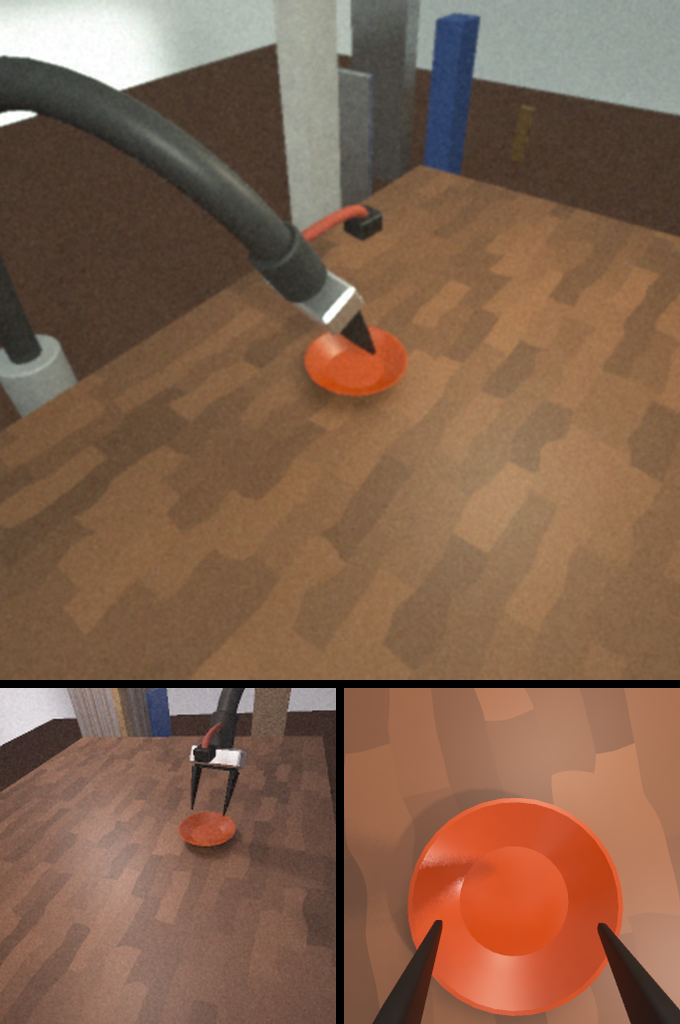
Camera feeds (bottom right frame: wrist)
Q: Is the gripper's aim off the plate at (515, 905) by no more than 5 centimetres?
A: yes
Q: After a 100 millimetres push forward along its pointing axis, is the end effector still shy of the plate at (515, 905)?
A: no
